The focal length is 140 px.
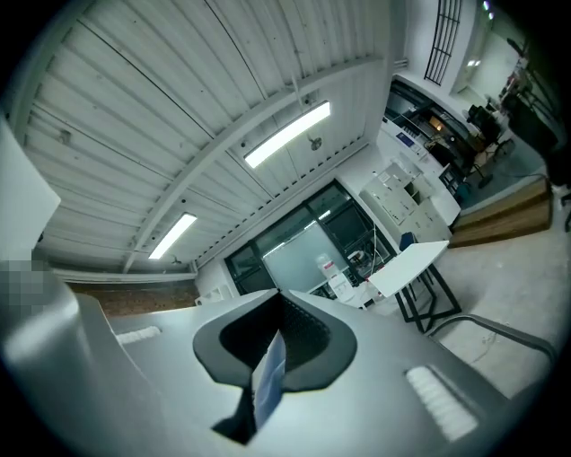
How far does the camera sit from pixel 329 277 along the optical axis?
2193 millimetres

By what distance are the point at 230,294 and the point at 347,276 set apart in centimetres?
260.6

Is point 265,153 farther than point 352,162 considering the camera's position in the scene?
No

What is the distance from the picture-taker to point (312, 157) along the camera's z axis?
246.1 cm

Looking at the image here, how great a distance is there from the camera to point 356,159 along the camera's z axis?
102.94 inches

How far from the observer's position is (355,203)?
2787mm

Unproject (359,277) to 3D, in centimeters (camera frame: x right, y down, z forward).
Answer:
(148.2, 99.5, 244.7)

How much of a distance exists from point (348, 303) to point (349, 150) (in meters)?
3.100

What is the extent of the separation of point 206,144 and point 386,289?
2.241m

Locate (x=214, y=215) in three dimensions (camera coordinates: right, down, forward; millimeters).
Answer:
(-1293, -223, 2269)

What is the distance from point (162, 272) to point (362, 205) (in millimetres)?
4889

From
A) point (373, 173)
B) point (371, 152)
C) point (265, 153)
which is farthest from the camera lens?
point (371, 152)

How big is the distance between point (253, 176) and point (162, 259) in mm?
2580

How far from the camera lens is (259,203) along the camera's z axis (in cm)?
277.9

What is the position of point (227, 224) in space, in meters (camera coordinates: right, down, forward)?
(-1.238, -0.073, 2.750)

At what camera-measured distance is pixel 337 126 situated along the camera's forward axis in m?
2.006

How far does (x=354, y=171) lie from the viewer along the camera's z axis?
2.593m

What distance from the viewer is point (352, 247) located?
2644 mm

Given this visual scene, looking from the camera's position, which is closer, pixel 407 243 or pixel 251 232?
pixel 407 243

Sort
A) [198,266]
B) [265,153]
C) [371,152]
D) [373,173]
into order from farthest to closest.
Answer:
[198,266]
[371,152]
[373,173]
[265,153]

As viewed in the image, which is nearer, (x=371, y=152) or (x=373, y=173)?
(x=373, y=173)

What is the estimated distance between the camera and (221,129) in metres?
1.182

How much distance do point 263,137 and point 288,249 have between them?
2.313 meters
